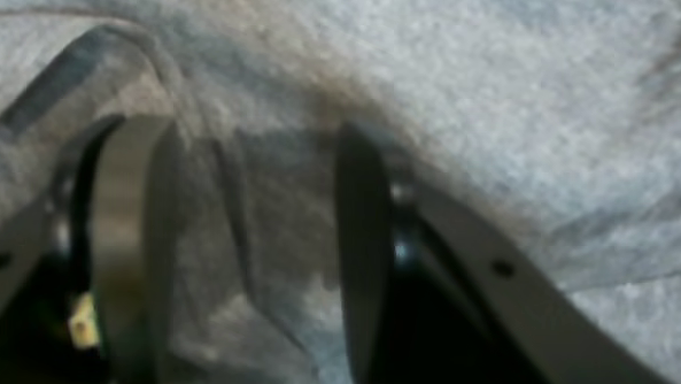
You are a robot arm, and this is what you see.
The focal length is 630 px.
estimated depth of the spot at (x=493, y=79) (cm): 15
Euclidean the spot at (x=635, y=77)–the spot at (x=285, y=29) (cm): 8
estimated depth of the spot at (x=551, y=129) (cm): 15
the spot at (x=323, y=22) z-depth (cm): 15
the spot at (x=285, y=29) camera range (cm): 14
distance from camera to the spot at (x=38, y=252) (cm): 8
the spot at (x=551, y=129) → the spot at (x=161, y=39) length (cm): 9
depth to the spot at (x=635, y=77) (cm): 16
